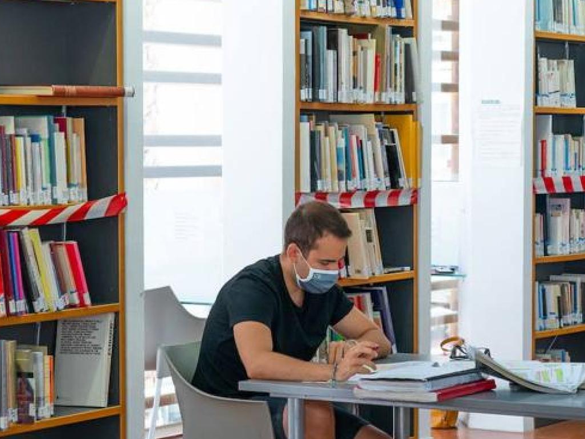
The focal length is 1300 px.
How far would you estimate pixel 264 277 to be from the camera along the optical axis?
4.14 metres

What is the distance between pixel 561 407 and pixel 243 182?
2.61 meters

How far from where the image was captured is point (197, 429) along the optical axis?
154 inches

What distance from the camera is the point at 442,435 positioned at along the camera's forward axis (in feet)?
22.9

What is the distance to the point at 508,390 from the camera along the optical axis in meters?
3.68

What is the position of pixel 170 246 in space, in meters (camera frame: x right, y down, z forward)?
(-0.61, 0.13, 6.44)

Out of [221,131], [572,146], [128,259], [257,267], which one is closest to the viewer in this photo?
[257,267]

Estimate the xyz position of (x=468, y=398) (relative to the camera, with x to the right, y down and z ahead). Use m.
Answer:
(0.48, 0.49, 3.55)

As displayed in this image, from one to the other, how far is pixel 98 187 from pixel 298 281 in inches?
46.4

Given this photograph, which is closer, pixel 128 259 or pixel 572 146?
pixel 128 259

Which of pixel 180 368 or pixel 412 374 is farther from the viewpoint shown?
pixel 180 368

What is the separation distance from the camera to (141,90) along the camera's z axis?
197 inches

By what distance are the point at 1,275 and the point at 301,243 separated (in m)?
1.12

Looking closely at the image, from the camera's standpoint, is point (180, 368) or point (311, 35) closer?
point (180, 368)

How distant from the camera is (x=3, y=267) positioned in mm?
4571

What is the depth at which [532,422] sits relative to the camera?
7.25 m

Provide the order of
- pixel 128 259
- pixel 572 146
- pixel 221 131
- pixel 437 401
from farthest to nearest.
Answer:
pixel 572 146 > pixel 221 131 > pixel 128 259 > pixel 437 401

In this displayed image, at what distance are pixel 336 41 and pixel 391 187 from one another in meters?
0.78

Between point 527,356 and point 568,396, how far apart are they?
12.2 feet

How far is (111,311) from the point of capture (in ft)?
16.3

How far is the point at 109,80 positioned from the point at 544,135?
3263 mm

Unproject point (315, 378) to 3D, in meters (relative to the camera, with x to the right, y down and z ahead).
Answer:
(0.07, 0.47, 3.79)

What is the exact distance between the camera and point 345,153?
590cm
